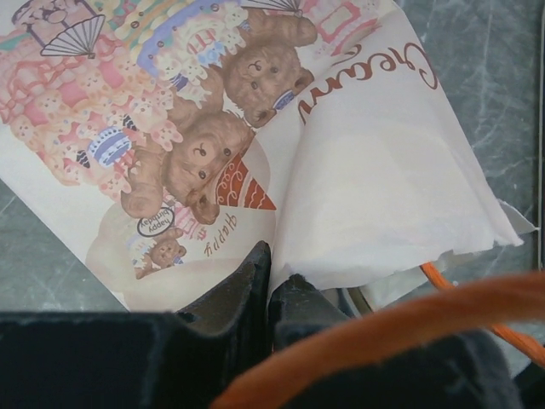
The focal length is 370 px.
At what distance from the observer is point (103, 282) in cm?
28.8

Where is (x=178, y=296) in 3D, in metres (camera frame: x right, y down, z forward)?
(-0.065, 0.063, 0.257)

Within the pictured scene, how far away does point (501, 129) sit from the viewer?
1.288 feet

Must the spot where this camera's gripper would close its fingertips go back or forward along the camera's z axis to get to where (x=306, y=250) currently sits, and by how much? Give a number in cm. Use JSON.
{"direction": "back", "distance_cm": 2.2}

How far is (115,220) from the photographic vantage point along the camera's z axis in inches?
11.03

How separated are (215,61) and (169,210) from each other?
11.8cm

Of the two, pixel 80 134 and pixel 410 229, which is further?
pixel 80 134

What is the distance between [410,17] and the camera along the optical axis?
1.175ft

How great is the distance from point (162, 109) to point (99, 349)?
0.27 meters

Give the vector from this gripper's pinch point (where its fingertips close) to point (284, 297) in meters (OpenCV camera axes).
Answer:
(0.003, 0.005, -0.058)

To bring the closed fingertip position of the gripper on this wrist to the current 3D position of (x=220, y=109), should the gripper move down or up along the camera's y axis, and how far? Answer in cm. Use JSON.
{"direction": "up", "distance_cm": 9.0}

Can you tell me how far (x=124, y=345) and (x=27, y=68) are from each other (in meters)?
0.32

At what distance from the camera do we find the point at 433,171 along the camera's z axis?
146 mm

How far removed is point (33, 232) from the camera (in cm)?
29.3

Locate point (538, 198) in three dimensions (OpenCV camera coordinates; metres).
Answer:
(0.299, -0.006, 0.396)

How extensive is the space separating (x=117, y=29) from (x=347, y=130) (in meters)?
0.23

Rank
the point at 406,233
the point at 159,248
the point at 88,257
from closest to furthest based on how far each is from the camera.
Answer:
the point at 406,233 < the point at 159,248 < the point at 88,257

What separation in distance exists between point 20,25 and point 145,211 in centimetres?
16.5

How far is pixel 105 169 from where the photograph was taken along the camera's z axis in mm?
280

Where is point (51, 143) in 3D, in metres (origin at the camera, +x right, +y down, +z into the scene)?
(-0.165, -0.045, 0.280)

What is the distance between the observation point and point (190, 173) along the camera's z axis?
26.9cm

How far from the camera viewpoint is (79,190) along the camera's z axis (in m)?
0.28

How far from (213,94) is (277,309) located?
229 millimetres

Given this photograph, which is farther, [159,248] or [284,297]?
[159,248]

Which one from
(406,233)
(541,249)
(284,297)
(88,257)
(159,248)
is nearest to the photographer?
(284,297)

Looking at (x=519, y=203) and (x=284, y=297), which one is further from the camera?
(x=519, y=203)

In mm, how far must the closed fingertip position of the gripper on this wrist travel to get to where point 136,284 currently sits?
162
